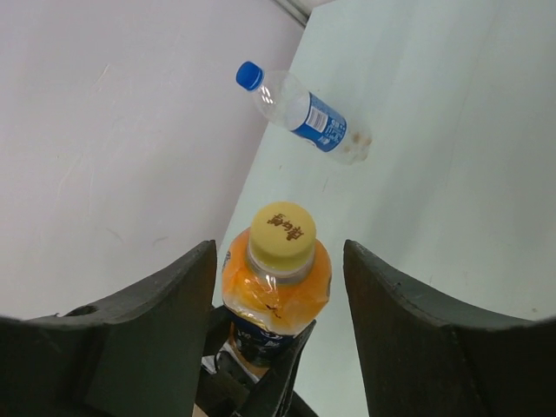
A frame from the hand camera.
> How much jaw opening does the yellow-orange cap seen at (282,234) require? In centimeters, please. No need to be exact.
3
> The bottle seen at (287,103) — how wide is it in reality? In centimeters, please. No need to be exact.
6
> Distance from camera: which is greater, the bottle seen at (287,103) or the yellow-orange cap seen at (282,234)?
bottle
